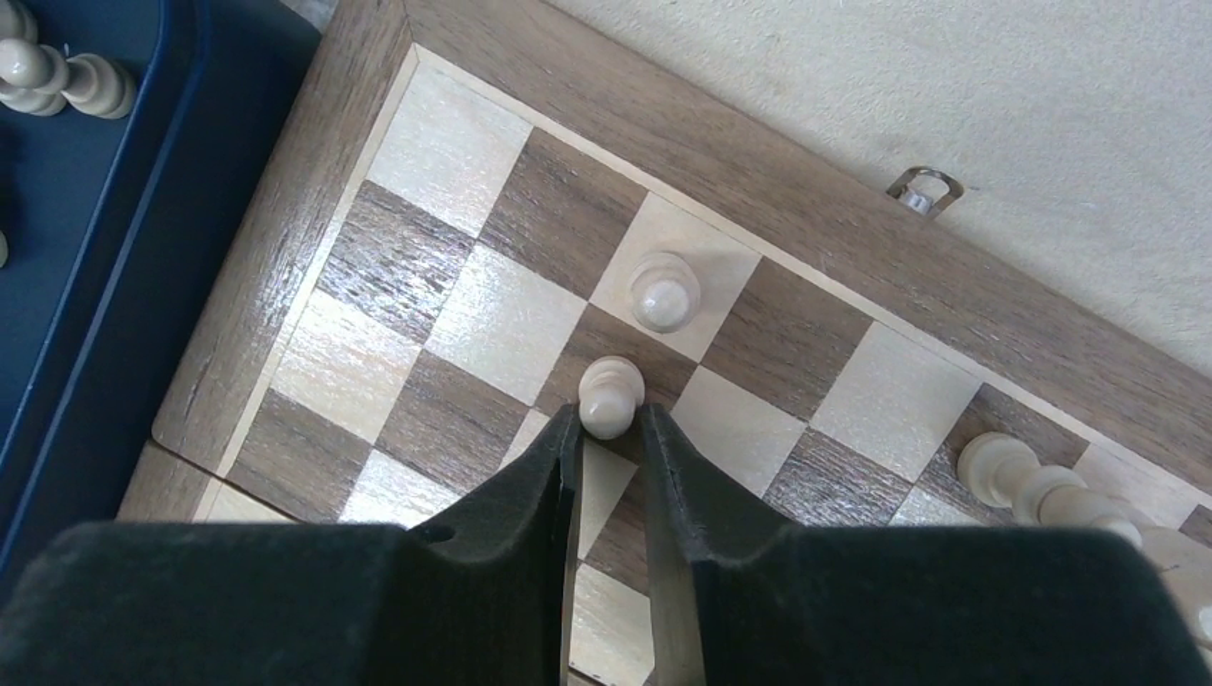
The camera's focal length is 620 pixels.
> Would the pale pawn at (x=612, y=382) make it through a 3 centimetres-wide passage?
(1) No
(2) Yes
2
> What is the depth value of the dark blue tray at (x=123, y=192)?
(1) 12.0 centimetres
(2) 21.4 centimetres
1
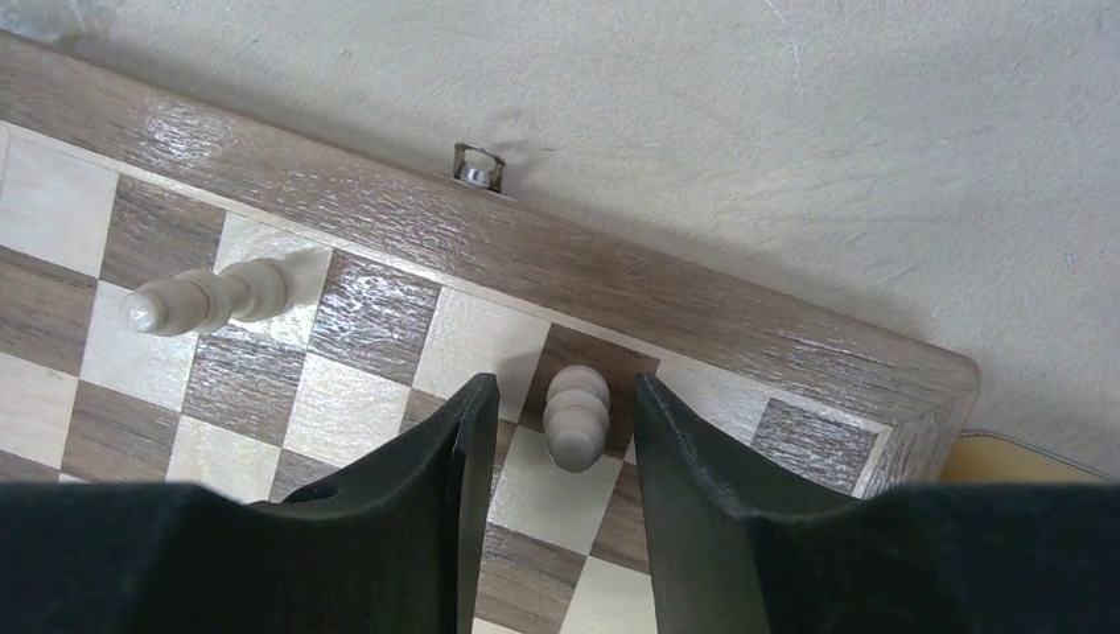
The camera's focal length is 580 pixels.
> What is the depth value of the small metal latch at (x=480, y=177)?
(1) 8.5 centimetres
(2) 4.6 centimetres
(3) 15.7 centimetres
3
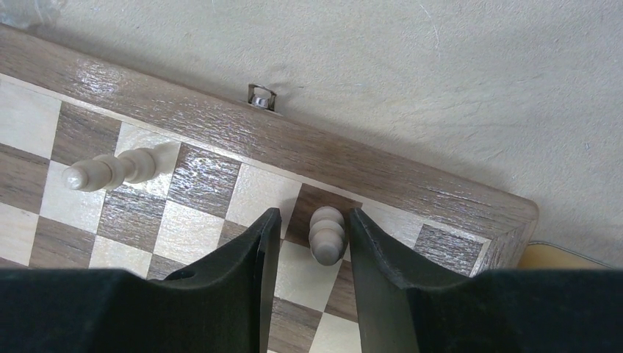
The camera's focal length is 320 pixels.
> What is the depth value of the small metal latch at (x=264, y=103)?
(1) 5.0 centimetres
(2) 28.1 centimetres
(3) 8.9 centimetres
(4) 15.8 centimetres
4
